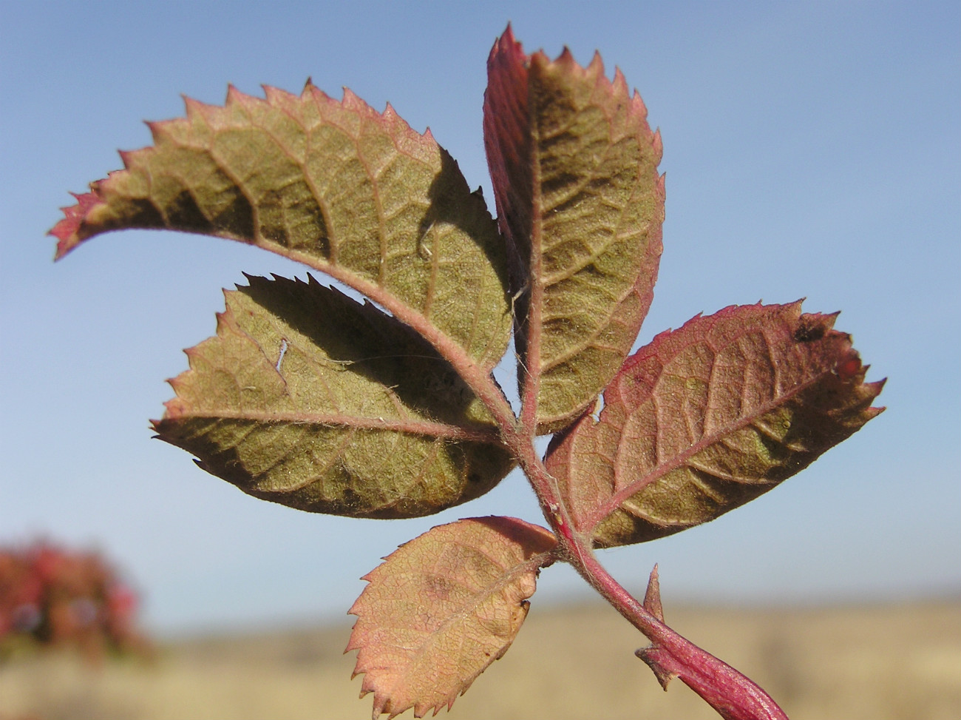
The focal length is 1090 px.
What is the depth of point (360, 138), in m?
0.060
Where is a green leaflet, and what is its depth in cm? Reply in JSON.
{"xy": [321, 207], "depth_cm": 6.1}
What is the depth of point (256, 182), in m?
0.060
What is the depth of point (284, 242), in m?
0.062
